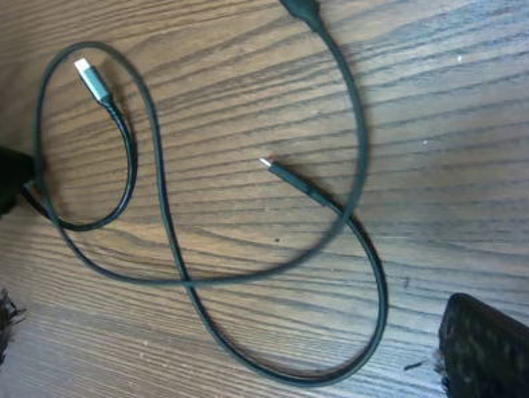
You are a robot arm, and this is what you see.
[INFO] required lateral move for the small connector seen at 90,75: Left.
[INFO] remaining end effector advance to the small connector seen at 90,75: 213 millimeters.
